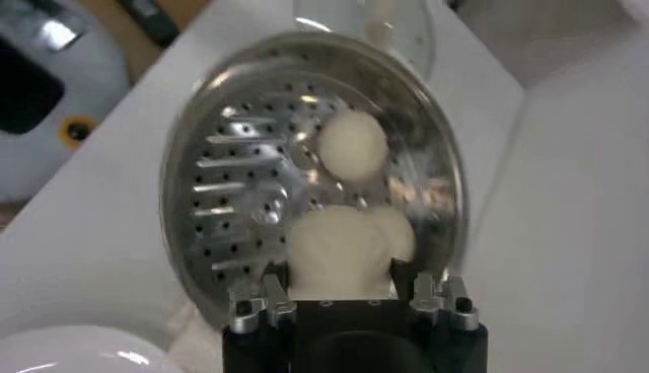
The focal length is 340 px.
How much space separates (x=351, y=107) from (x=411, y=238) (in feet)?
0.526

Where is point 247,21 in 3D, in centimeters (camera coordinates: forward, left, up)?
(51.2, 12.2, 26.4)

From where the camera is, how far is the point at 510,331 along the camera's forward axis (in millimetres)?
470

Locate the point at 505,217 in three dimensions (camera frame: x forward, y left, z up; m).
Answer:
(0.602, -0.323, -0.045)

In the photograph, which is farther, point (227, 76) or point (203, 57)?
point (203, 57)

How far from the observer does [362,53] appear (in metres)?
0.324

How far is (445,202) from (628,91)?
44.1 centimetres

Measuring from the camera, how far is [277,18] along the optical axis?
1.745 ft

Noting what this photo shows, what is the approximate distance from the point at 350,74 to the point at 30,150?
33.76 inches

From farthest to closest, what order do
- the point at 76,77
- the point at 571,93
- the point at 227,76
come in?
1. the point at 76,77
2. the point at 571,93
3. the point at 227,76

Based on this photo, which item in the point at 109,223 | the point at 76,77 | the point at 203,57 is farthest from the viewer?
the point at 76,77

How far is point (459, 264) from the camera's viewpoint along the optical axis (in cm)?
35.6

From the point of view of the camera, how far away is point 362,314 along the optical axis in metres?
0.154

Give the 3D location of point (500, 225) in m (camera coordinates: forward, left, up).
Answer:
(0.603, -0.314, -0.059)

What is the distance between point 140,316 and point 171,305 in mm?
36

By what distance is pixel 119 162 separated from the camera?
16.48 inches

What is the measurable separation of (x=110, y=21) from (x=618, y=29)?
1366mm

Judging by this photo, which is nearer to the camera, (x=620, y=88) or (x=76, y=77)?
(x=620, y=88)

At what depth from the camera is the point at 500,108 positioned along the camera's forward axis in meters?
0.714

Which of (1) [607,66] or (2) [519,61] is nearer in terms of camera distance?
(1) [607,66]

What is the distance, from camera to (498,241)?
58.4 centimetres

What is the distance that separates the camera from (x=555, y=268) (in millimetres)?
473

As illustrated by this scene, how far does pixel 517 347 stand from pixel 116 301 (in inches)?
20.55
